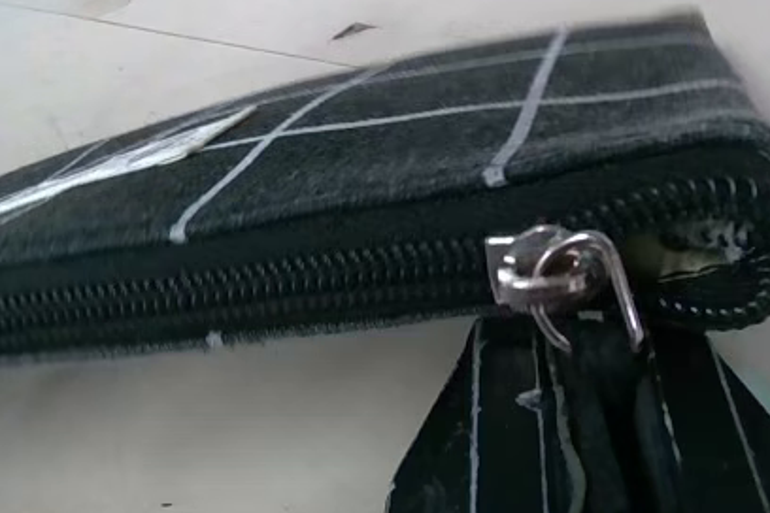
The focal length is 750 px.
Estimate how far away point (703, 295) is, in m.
0.074
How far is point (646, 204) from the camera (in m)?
0.073
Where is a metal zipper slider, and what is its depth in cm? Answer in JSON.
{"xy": [550, 268], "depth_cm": 7.1}
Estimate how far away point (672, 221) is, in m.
0.074
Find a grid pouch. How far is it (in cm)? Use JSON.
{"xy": [336, 202], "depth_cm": 8.1}
